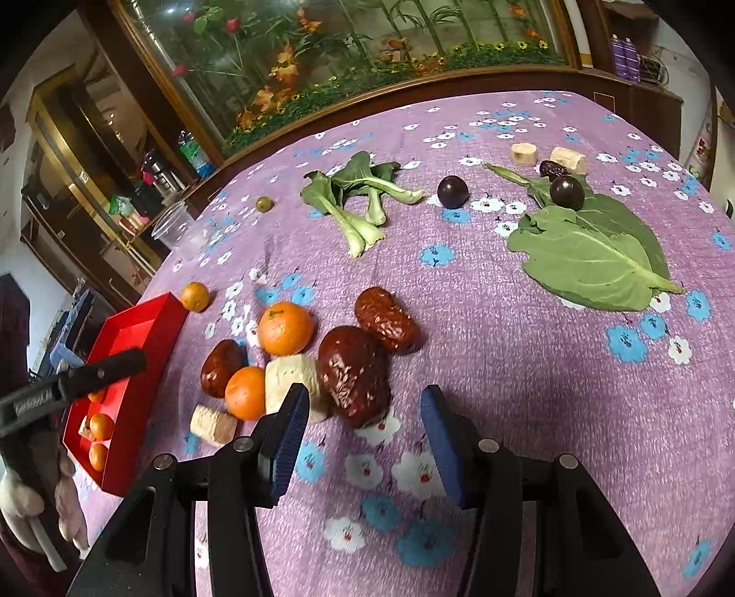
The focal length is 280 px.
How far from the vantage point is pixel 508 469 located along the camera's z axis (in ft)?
0.210

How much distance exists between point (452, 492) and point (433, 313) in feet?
0.358

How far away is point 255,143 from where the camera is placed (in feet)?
3.709

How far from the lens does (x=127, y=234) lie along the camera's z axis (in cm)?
147.1

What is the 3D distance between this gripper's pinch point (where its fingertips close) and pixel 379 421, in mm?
19

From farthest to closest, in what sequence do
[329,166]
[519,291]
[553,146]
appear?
[329,166] > [553,146] > [519,291]

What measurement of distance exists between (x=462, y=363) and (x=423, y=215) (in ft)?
0.444

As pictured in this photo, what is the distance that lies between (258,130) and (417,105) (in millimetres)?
1046

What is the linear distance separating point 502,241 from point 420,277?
0.216ft

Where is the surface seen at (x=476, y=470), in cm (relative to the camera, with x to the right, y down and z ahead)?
(3.2, 4.4, 6.8)

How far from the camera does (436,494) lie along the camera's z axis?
0.105 metres

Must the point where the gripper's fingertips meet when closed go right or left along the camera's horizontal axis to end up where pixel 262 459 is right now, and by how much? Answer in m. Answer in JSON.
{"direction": "left", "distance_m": 0.030}

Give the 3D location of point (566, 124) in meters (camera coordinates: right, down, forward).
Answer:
(0.283, -0.268, 0.245)

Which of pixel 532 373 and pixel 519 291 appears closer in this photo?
pixel 532 373

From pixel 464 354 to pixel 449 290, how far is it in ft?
0.146

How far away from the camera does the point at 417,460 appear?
118mm

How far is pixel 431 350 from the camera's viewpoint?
0.150 meters

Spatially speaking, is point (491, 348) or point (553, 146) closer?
point (491, 348)

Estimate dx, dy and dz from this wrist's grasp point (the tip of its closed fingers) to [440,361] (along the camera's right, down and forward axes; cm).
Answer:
(4.0, -1.3, 1.4)

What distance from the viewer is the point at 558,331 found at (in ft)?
0.406

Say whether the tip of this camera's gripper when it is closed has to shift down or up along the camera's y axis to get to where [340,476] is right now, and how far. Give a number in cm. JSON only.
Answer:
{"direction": "down", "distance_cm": 4.4}

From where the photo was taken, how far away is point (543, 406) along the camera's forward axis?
108 millimetres

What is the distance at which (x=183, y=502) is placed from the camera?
0.177ft

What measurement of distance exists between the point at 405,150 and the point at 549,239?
252 millimetres

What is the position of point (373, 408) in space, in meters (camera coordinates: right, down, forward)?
(0.005, 0.042, 0.125)

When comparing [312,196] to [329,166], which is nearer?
[312,196]

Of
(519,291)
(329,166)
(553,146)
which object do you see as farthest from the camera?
(329,166)
